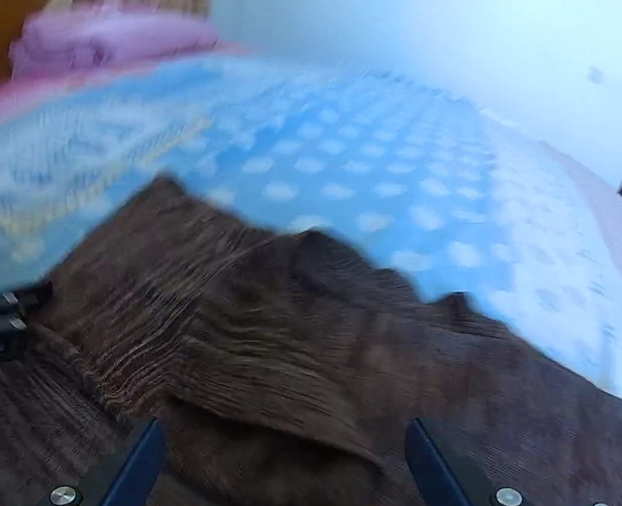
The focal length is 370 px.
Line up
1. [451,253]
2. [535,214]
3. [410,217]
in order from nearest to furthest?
1. [451,253]
2. [410,217]
3. [535,214]

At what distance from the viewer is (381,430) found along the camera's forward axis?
0.137 m

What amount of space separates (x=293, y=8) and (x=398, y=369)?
226.2 centimetres

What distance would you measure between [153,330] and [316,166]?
0.847ft

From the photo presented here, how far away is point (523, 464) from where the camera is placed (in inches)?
5.25

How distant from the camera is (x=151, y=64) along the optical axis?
0.767 meters

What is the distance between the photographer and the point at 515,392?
0.160 m

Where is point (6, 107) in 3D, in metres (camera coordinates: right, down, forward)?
(-0.561, -0.320, 0.483)

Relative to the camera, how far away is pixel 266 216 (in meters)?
0.290

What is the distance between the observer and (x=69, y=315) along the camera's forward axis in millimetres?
170

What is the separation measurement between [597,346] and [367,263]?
0.224 m

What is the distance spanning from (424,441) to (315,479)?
5.7cm

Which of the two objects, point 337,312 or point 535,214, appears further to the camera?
point 535,214

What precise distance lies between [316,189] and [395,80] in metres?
0.889

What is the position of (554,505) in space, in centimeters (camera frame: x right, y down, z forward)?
(12.5, 11.4, 11.8)

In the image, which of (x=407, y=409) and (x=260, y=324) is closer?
(x=407, y=409)

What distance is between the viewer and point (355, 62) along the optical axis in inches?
74.62

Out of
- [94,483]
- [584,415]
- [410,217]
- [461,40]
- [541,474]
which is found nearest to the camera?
[94,483]

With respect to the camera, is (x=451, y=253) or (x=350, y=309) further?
(x=451, y=253)

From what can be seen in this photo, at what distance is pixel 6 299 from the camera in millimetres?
149

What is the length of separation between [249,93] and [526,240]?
46.9 cm

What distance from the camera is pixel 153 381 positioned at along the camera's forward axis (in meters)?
0.150

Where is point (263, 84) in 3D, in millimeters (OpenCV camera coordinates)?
(-83, -325, 644)
